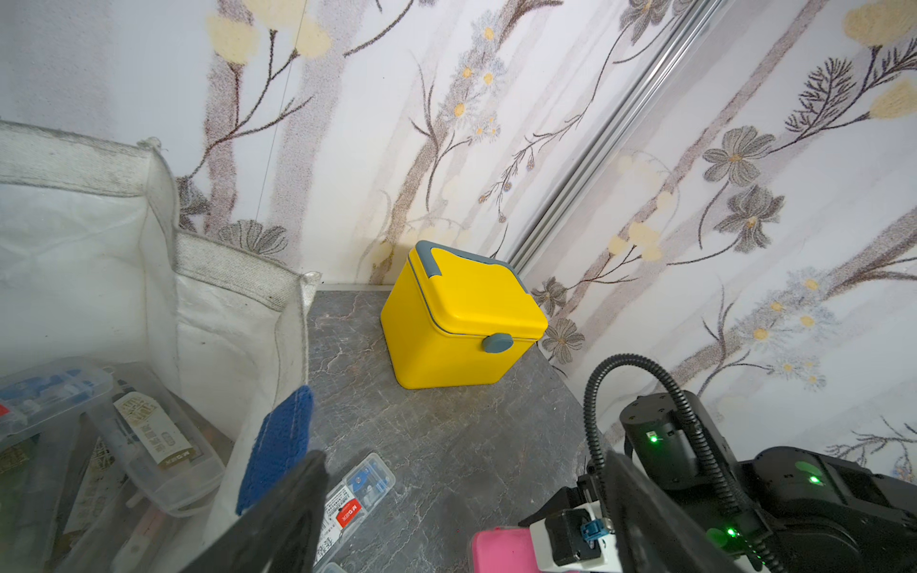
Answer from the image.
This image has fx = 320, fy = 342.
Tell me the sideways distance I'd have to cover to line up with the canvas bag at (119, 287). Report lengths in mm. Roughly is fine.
Left by 238 millimetres.
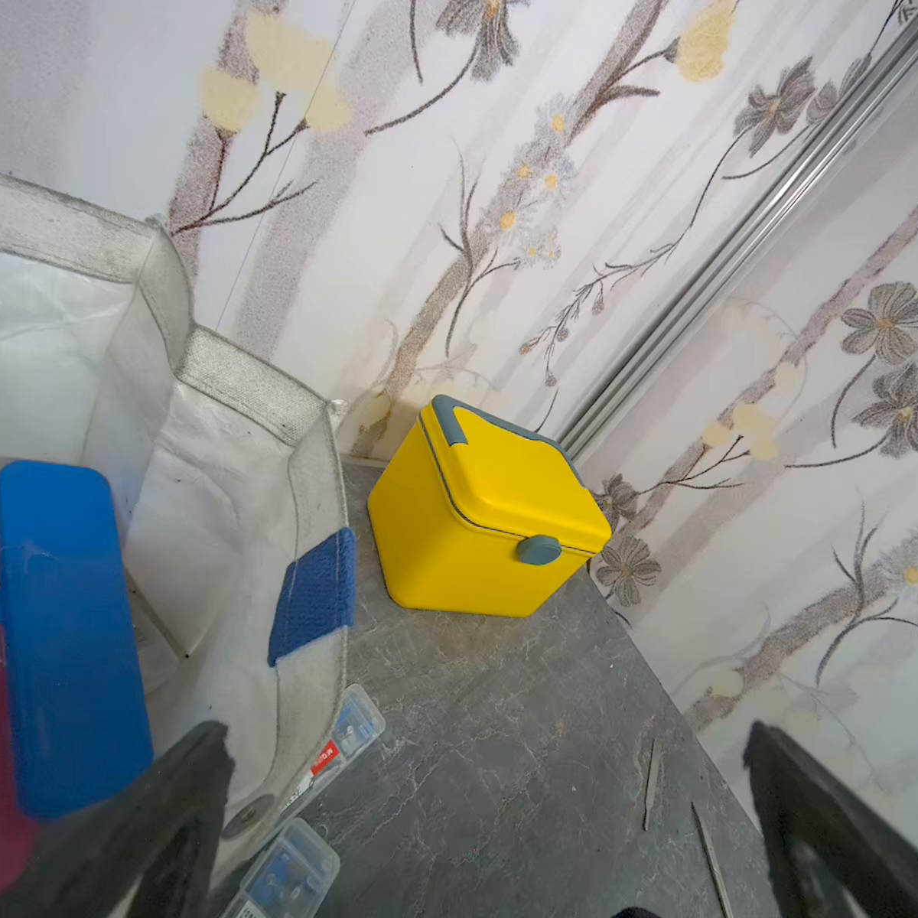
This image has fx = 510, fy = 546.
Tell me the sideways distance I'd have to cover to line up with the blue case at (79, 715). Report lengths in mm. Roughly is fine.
Left by 176 millimetres.
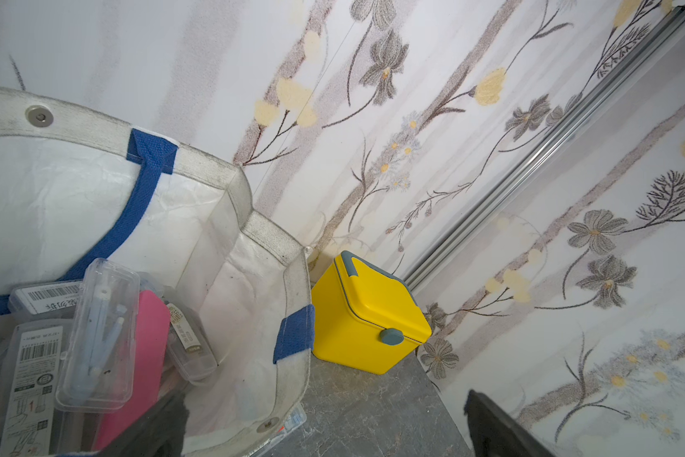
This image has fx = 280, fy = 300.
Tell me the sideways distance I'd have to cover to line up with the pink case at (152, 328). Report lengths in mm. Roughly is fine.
Left by 180 millimetres.
